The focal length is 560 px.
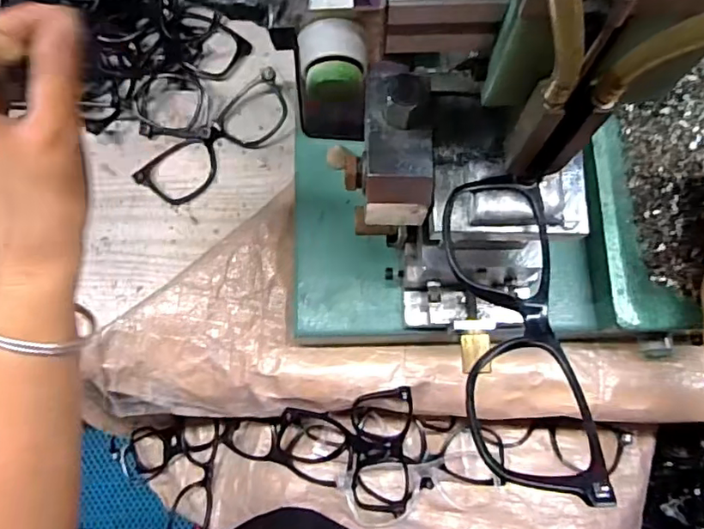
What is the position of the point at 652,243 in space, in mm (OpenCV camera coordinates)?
(201, -14, 372)

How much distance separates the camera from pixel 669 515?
0.54 meters

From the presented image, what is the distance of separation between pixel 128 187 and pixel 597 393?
1.320 ft

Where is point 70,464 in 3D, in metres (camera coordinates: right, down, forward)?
(-0.162, 0.115, 0.321)

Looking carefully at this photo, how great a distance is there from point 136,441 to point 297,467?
21.9 cm

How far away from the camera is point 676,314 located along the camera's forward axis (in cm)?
36.1

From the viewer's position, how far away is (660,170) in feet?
1.25

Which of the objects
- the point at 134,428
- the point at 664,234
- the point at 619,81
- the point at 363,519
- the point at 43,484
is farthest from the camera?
the point at 134,428

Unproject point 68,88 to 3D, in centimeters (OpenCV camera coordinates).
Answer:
(-13.2, -8.2, 25.9)

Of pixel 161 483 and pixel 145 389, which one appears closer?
pixel 145 389

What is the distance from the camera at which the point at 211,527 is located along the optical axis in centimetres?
51.3

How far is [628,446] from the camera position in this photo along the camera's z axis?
491mm

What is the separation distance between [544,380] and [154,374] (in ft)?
0.95

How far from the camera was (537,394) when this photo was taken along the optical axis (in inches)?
16.15

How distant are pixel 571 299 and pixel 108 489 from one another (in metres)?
1.02

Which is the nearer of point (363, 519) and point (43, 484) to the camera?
point (43, 484)

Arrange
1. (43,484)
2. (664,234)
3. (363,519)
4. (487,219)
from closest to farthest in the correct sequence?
(487,219), (43,484), (664,234), (363,519)

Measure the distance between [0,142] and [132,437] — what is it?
442mm

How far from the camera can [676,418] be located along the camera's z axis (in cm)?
39.8

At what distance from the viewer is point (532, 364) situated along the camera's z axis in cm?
40.9

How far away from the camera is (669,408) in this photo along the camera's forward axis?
40.0 cm

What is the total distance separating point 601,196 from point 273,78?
0.27m

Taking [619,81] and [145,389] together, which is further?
[145,389]
